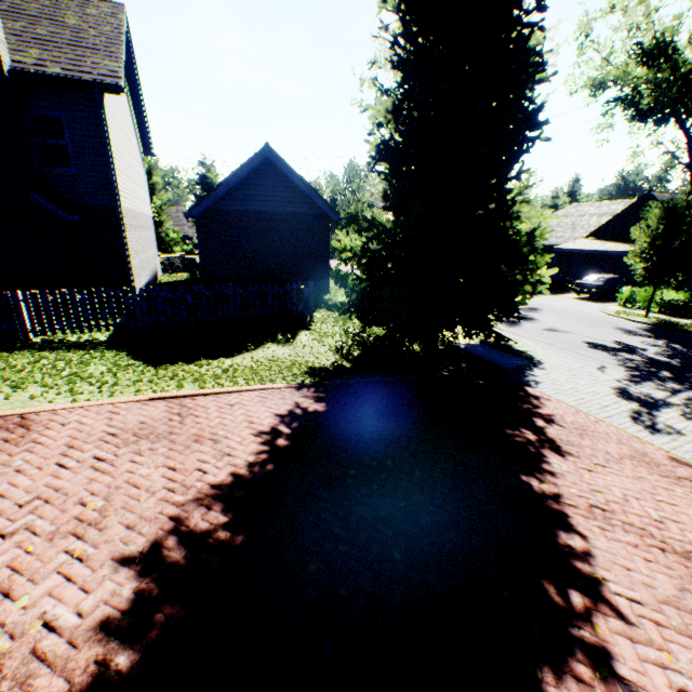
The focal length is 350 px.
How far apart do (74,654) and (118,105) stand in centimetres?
1707

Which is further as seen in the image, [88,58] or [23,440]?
[88,58]

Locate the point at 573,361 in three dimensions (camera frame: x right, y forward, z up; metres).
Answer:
(8.16, 12.41, -0.56)

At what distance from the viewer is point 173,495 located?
4508 mm

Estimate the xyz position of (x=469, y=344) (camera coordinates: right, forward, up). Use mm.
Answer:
(4984, 13930, 65)

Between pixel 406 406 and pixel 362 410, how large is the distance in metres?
1.13

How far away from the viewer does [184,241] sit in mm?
53844

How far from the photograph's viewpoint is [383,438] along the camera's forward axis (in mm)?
6441

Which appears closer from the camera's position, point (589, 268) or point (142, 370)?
point (142, 370)

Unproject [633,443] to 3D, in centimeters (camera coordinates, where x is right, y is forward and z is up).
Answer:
(623, 751, -212)

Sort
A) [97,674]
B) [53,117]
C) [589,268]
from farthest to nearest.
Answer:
[589,268] → [53,117] → [97,674]

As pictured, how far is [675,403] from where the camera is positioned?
30.7 ft

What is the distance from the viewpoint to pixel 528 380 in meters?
10.8

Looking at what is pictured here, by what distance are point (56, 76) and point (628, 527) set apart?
17.0 meters

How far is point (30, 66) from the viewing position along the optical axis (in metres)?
9.94

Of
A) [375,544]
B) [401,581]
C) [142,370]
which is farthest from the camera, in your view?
[142,370]

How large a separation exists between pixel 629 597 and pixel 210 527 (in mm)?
4777

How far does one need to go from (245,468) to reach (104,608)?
2.23 metres

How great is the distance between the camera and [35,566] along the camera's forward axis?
3.43 m

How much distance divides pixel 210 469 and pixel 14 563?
6.95 ft

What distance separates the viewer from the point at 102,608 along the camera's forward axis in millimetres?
3109

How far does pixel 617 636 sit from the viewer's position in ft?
11.1

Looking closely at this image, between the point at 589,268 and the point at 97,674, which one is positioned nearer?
the point at 97,674
